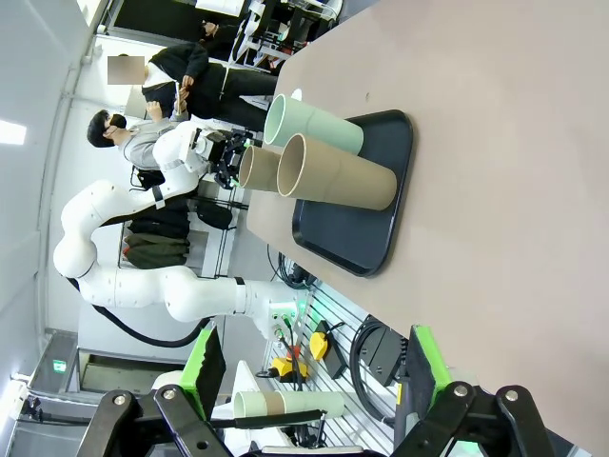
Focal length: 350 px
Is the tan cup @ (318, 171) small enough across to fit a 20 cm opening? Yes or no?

Yes

